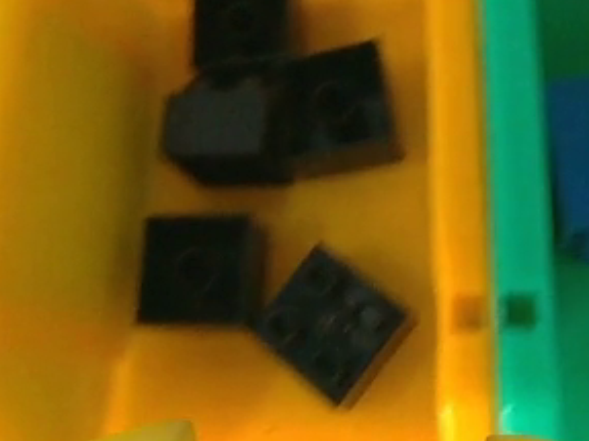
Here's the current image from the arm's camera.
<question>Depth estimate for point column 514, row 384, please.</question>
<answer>Around 14.4 centimetres.</answer>
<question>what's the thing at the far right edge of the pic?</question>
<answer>It's a blue object, only partly in view, inside the green container.</answer>
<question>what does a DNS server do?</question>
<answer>It translates domain names into IP addresses so computers can find each other on a network.</answer>
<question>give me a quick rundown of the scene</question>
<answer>The camera looks down into a yellow-orange bin holding some dark square blocks that look like toy bricks. A green bin sits right beside it on the right, with part of a blue object inside. The image is fairly blurry.</answer>
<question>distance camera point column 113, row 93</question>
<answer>Maybe 24.1 centimetres.</answer>
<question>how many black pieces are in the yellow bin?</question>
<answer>There are five black pieces in view.</answer>
